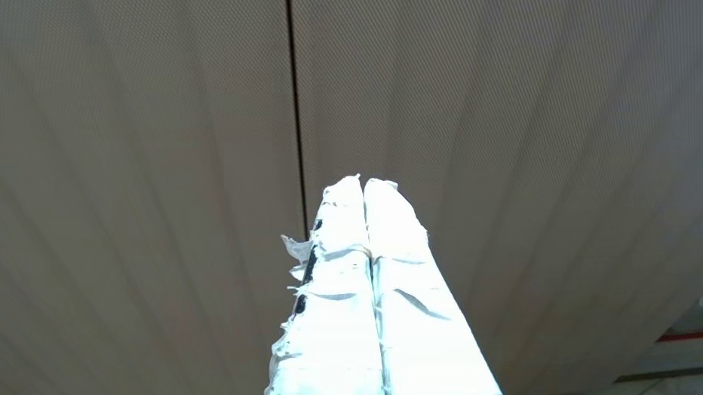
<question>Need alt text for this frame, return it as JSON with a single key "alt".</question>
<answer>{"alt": "White-wrapped gripper fingers in front of a brownish-grey ribbed surface with a dark vertical seam"}</answer>
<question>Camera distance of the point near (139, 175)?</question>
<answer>That's 31.0 centimetres.</answer>
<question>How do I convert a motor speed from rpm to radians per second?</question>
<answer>Multiply the rpm by 2π/60, which is about 0.1047.</answer>
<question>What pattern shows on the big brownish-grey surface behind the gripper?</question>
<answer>faint ribs or stripes</answer>
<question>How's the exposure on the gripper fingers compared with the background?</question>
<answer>The fingers are very bright and close to blown out, while the background is much dimmer.</answer>
